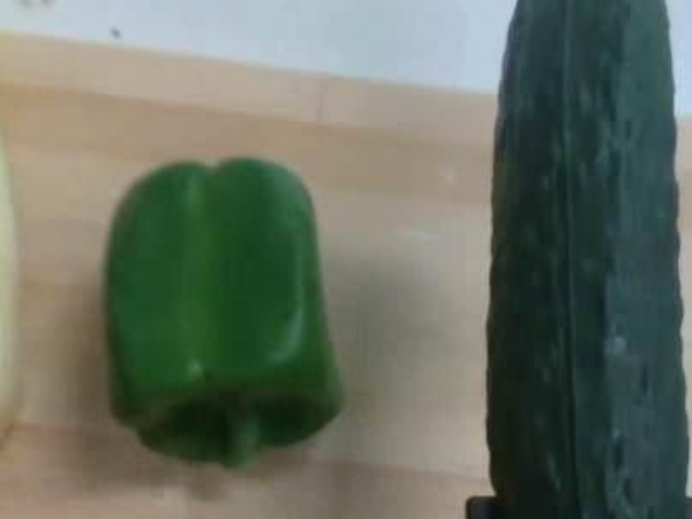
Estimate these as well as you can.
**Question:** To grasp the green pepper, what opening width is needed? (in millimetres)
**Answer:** 60 mm.

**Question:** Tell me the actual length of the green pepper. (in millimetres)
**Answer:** 89 mm.

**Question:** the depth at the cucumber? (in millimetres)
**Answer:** 147 mm.

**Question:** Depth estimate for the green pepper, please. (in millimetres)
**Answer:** 280 mm.

